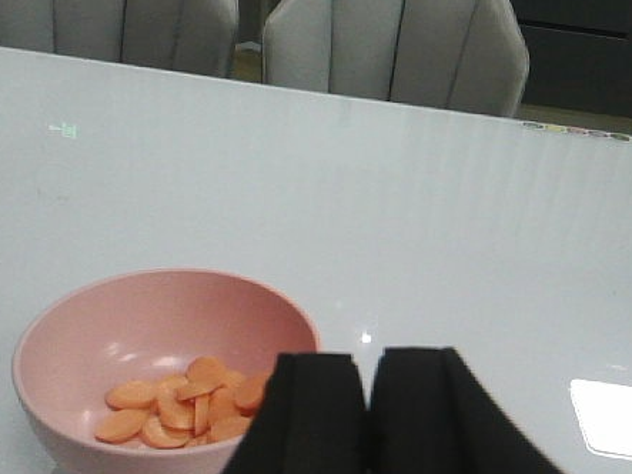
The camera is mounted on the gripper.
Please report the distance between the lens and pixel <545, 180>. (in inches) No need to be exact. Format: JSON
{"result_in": 28}
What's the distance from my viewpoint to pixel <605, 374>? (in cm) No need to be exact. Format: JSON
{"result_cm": 44}
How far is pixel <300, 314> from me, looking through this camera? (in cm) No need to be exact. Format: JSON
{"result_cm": 36}
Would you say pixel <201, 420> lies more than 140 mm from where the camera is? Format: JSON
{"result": true}
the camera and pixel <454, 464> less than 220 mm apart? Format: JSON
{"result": true}
